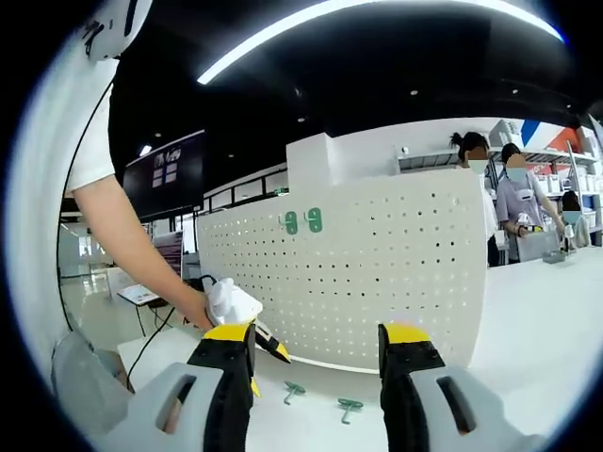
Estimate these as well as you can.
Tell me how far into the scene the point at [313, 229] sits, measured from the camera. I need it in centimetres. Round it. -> Around 36 cm.
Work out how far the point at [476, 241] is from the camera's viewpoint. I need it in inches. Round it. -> Around 9 in.
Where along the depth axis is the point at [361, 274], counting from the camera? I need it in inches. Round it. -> Around 13 in.
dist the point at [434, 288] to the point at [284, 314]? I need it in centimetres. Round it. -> Around 31 cm.
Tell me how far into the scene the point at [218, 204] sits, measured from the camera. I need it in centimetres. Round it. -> Around 485 cm.
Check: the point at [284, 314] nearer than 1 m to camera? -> Yes.
